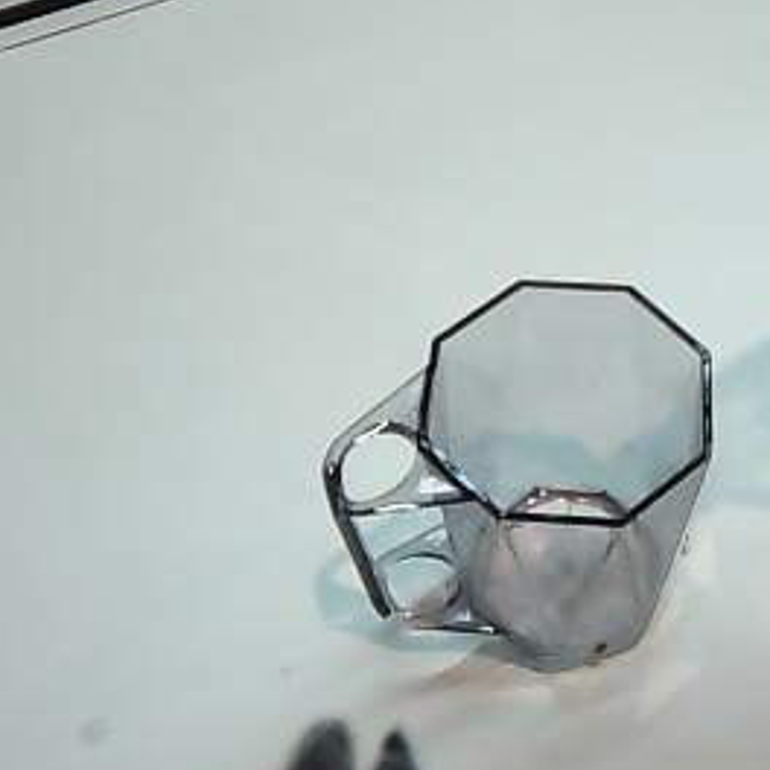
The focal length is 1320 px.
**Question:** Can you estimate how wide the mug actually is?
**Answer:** 89 mm

